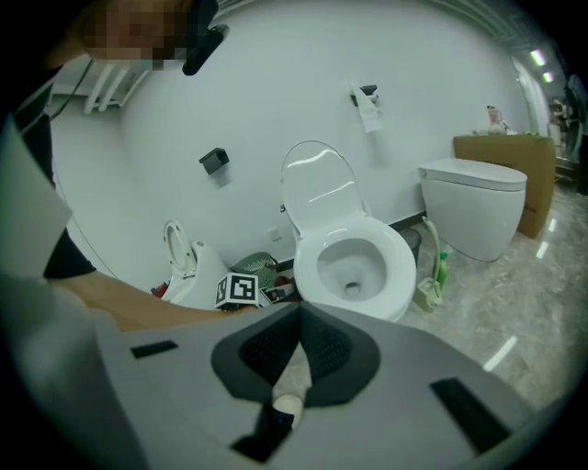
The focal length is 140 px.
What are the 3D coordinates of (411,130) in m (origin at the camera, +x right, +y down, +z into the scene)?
(0.851, -0.797, 0.739)

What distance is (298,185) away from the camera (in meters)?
0.632

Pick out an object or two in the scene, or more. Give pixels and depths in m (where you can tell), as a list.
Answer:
- toilet (355, 262): 0.629 m
- green bottle (441, 272)

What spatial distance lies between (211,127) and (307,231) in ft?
3.481

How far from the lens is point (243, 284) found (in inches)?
10.64

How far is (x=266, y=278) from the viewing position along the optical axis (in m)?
0.839

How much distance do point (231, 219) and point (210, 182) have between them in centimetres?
34.6

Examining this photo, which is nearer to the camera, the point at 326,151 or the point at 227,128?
the point at 326,151

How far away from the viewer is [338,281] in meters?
0.638

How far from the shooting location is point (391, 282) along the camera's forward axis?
0.260 m

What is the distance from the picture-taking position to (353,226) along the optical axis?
54.8cm

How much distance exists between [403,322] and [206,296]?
1.078 meters

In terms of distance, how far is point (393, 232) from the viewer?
1.289 ft

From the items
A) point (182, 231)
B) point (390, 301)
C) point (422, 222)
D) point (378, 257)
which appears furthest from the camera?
point (422, 222)

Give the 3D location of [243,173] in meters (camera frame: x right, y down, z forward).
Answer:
(-0.411, -0.445, 0.929)

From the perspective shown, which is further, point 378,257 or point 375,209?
point 375,209

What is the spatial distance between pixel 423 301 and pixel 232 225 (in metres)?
1.332

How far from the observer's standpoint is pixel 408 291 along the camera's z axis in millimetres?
218
